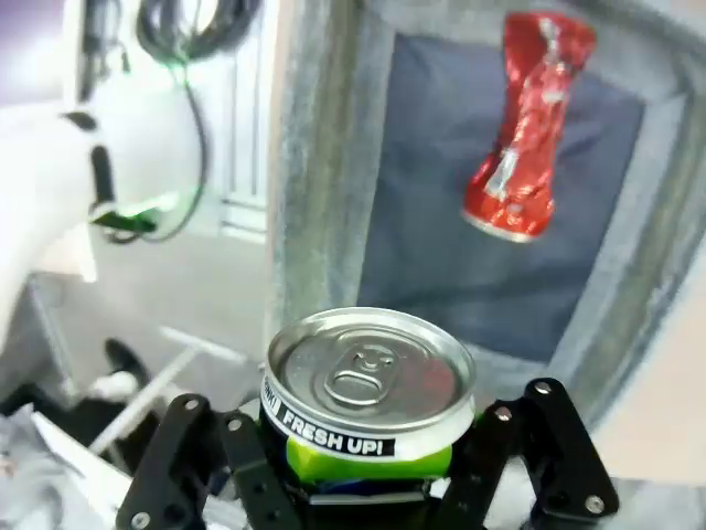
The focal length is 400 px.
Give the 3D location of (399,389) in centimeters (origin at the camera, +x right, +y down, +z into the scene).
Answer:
(1.2, 3.1, 10.2)

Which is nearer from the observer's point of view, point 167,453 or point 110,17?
point 167,453

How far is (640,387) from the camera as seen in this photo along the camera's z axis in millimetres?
272

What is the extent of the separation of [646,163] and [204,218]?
47.6cm

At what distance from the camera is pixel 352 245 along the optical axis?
289 millimetres

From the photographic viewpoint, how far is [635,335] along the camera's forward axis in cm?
19.9

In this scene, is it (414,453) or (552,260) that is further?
(552,260)

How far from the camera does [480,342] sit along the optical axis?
11.53 inches

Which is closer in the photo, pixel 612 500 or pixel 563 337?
pixel 612 500

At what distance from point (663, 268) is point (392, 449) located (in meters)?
0.199

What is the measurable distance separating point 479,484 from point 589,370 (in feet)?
0.743

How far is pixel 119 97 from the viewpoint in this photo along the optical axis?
0.340 metres

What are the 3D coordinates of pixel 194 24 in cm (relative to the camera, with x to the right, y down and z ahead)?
(-18.1, -28.1, 37.2)

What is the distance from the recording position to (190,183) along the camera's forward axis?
0.454m

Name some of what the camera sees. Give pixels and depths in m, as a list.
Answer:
- black-silver can (366, 395): 0.099 m

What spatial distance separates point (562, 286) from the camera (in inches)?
9.97

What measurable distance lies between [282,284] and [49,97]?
509 mm

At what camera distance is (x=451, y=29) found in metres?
0.202
